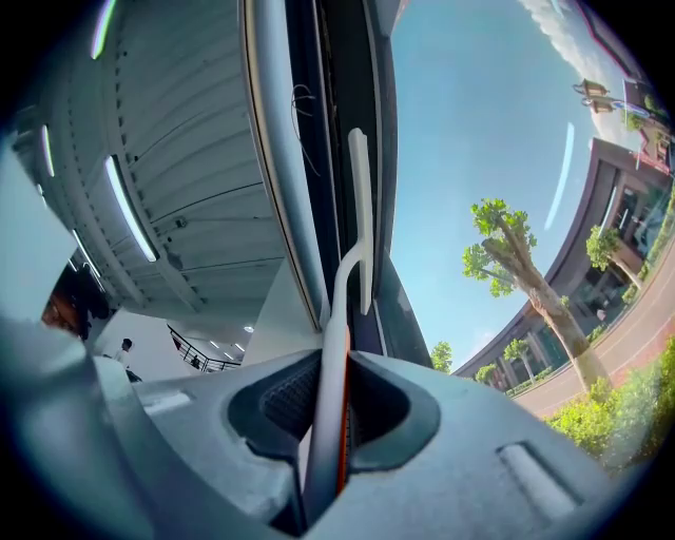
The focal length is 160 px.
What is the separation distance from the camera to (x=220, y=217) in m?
1.18

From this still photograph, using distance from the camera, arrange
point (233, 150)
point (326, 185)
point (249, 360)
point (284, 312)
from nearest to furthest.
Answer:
1. point (326, 185)
2. point (249, 360)
3. point (284, 312)
4. point (233, 150)

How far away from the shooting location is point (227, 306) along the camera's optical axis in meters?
1.91

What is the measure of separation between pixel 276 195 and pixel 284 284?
42.8 centimetres

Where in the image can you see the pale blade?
[361, 223]

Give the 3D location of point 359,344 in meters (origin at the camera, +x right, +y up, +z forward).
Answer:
(0.038, -0.141, 0.296)

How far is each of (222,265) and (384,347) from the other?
183.9cm

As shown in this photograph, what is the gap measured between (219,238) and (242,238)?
0.834 feet

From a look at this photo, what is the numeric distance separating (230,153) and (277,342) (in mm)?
1342

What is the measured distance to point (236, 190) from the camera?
105.3cm

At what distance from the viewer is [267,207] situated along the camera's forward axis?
1.16m

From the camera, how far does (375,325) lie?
33.1 centimetres

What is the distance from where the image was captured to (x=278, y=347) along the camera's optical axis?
37.2 cm

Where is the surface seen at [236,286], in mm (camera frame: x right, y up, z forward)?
(-1214, -164, 1687)

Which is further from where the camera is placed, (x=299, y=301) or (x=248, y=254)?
(x=248, y=254)

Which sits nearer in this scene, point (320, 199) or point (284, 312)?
point (320, 199)

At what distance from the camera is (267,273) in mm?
1579

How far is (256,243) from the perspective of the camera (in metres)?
1.36
